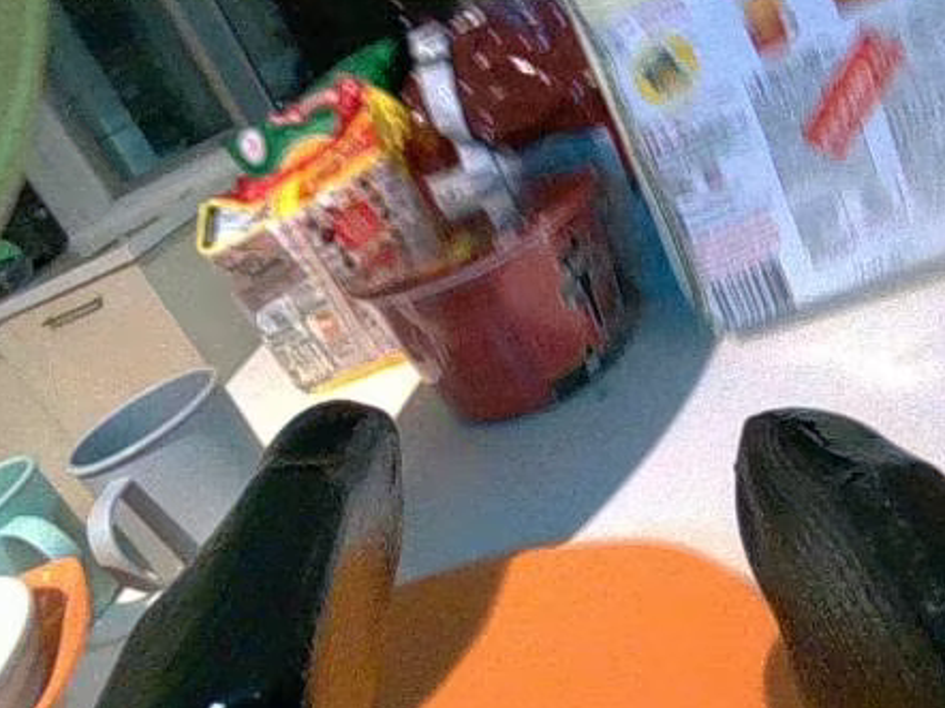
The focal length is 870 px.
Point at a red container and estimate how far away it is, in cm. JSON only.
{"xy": [512, 330], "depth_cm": 37.9}
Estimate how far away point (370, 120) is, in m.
0.489
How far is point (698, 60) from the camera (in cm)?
31.8
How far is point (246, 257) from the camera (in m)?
0.517
